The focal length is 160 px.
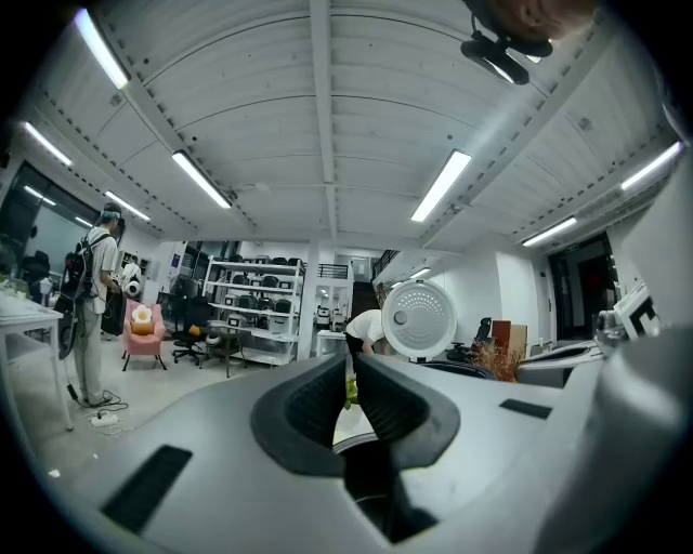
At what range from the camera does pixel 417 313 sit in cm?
52.0

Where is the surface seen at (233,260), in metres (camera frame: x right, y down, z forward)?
(-2.463, -0.319, 2.965)

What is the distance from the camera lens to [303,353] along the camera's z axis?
9.338ft

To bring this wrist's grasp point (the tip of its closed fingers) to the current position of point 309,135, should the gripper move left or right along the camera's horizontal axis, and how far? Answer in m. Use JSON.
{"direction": "left", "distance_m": 0.469}

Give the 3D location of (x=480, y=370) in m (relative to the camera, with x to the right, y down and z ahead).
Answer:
(0.336, 0.250, 0.326)

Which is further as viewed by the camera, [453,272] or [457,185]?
[453,272]

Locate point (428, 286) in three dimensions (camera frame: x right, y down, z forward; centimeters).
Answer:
(26.7, 3.7, 54.0)

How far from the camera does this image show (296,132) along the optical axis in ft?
4.489

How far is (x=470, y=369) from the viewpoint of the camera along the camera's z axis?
35.4 centimetres

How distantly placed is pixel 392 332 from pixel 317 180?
228.7 cm

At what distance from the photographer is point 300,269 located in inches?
115.96

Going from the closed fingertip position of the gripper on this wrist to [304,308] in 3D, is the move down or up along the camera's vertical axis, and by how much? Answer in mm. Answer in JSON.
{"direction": "down", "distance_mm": 593}

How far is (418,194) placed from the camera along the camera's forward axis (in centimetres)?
219.7

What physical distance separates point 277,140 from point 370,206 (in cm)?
168.5

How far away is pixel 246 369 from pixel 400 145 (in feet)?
12.468

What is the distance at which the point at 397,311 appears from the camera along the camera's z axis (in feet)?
1.715

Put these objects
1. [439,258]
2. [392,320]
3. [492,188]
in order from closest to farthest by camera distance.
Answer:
[392,320]
[492,188]
[439,258]

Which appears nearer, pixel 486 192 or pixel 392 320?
pixel 392 320

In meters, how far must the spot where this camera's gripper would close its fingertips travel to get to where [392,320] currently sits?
0.432

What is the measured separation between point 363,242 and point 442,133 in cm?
251.6

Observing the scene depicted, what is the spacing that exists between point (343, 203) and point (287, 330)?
233.7 cm

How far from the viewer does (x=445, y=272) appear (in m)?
4.319

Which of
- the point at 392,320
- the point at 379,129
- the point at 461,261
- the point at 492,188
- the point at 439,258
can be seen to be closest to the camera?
the point at 392,320

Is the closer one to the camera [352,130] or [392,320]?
[392,320]

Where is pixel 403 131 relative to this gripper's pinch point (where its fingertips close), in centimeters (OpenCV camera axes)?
(51.9, -153.1, 119.9)

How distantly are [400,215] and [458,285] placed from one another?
246.9 cm

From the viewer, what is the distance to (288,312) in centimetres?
263.6
